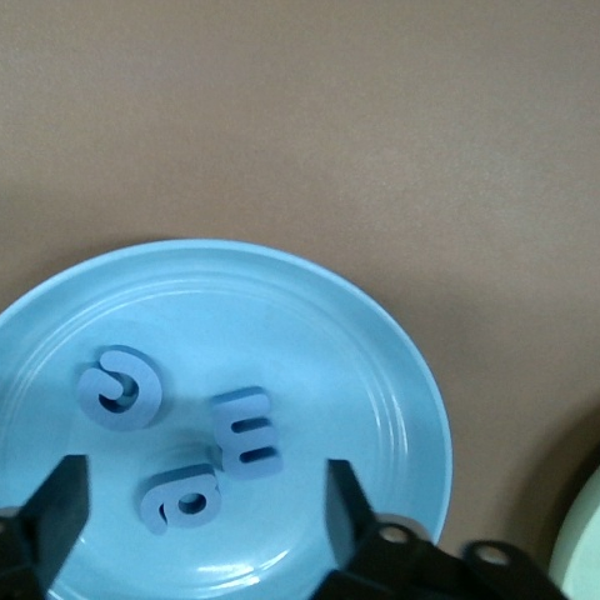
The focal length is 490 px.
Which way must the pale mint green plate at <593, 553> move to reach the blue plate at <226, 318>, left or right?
left
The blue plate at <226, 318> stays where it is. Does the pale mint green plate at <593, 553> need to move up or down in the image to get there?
up
